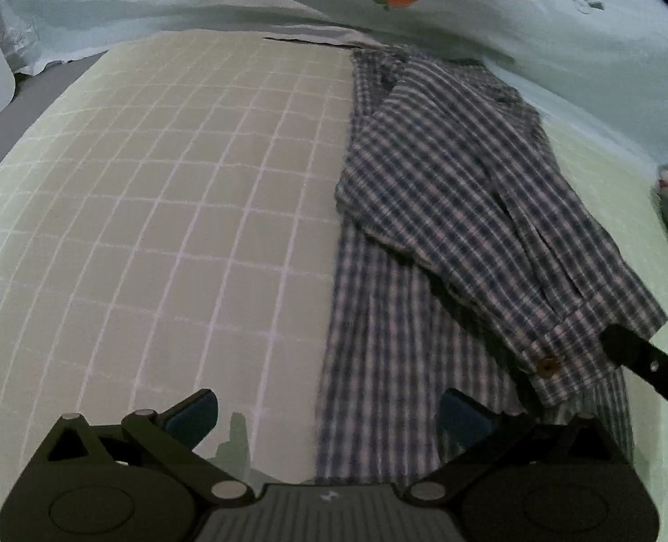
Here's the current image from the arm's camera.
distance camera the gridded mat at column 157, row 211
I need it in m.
0.221 metres
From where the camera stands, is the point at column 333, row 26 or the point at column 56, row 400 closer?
the point at column 56, row 400
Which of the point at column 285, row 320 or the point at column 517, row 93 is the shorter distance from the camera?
the point at column 285, row 320
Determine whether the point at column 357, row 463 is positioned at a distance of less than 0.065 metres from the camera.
no
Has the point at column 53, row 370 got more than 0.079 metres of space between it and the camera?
yes
